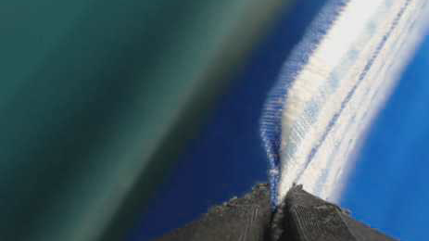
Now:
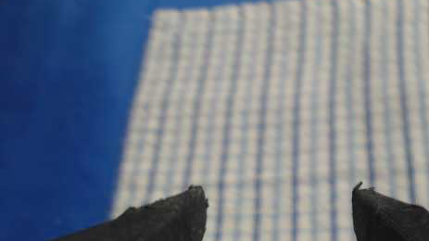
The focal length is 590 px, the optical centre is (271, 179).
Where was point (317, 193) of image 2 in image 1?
out of view
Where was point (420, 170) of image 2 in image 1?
out of view
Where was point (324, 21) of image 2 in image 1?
out of view
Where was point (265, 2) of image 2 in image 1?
out of view
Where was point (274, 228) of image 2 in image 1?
out of view
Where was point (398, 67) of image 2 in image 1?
out of view
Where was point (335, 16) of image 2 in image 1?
out of view
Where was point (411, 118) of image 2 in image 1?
out of view
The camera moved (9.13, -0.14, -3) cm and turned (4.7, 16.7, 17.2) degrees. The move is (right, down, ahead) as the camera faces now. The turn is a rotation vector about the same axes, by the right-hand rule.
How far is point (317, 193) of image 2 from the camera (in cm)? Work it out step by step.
Match in image 1: out of view, so can't triangulate
Depth ~ 41.4 cm
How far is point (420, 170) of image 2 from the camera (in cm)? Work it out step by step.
Match in image 1: out of view, so can't triangulate
Depth ~ 41.2 cm
